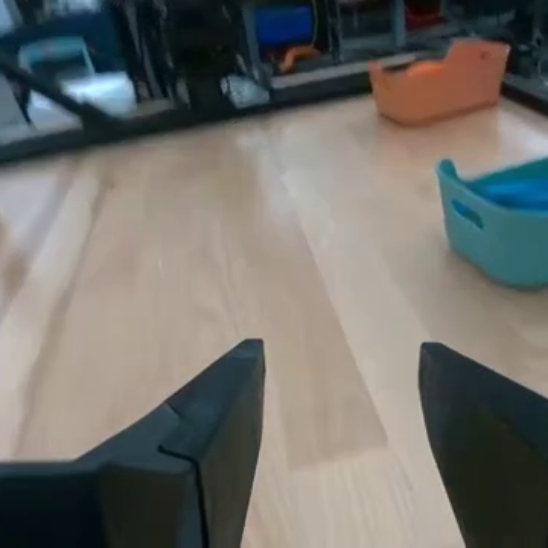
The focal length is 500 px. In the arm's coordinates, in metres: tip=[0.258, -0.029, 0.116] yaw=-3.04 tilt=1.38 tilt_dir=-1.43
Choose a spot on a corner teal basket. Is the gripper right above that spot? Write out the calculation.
Corner teal basket: pixel (530, 248)
Spot straight below the gripper: below the image
Offset right in the image ≈ 0.108 m
Offset up in the image ≈ 0.167 m
Image right, in the arm's axes = (cos(yaw), sin(yaw)) = (cos(-3.04), sin(-3.04)) = (-0.995, -0.101)
Image up, in the arm's axes = (-sin(yaw), cos(yaw)) = (0.101, -0.995)
Move = offset right × image right + offset up × image up = 0.108 × (-0.995, -0.101) + 0.167 × (0.101, -0.995) = (-0.091, -0.177) m
Target = tip + move = (0.258, -0.029) + (-0.091, -0.177) = (0.167, -0.206) m
Distance to move = √((-0.091)² + (-0.177)²) = 0.199 m
Lined up (within 0.02 m)? 0.199 ≥ 0.02, so no
